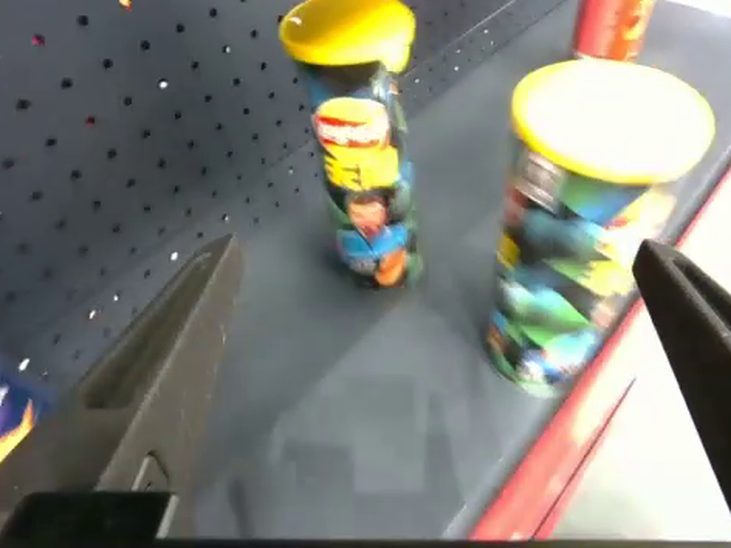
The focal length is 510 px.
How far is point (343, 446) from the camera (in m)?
0.33
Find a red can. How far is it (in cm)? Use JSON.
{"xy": [612, 36], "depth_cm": 49.7}
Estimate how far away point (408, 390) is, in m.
0.35
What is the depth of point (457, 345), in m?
0.37
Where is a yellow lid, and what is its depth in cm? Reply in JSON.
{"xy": [609, 115], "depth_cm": 20.5}
